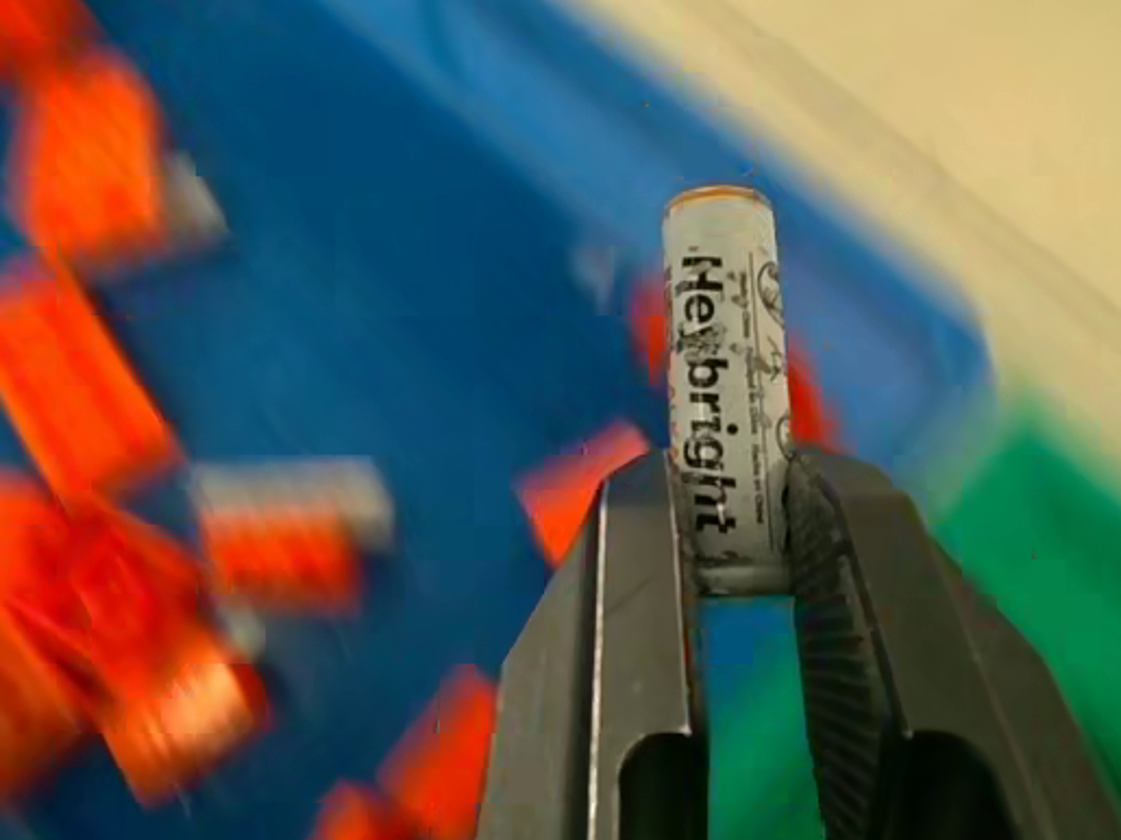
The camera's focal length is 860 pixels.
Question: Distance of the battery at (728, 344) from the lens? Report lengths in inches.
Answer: Close to 4.0 inches.

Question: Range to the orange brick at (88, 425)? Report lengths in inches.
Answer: Maybe 8.4 inches.

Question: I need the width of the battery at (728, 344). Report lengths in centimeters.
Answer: 1.4 centimeters or so.

